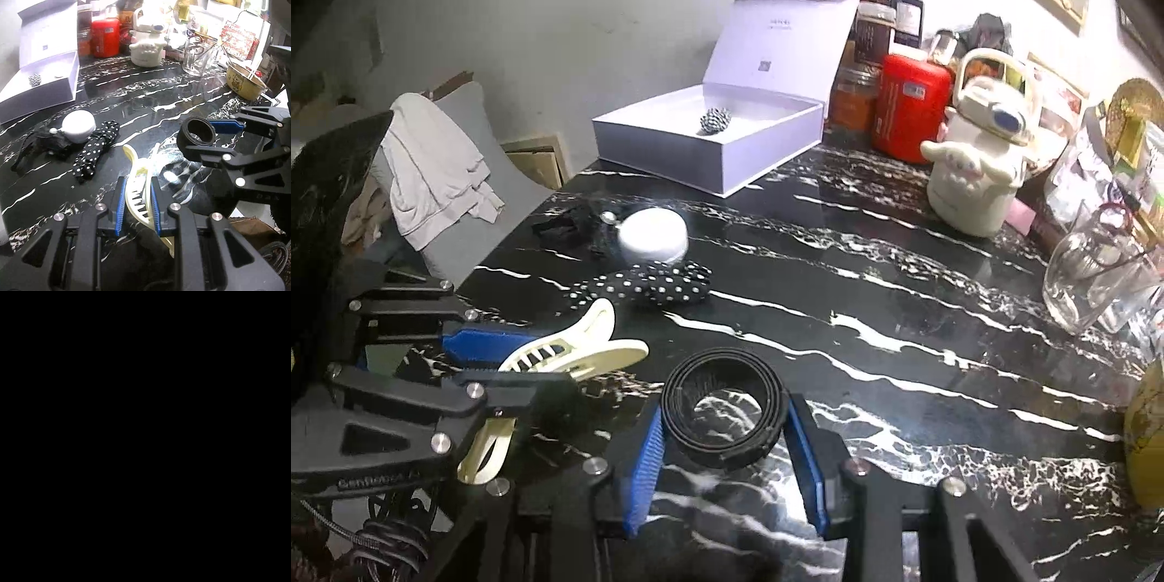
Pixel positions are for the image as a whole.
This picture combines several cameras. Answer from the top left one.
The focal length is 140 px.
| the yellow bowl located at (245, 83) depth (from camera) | 12 inches |
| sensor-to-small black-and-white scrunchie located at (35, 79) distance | 11 inches |
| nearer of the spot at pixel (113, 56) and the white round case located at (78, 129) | the white round case located at (78, 129) |
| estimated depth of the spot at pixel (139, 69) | 14 inches |
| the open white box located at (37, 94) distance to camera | 8 inches |
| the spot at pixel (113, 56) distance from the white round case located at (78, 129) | 16 inches |
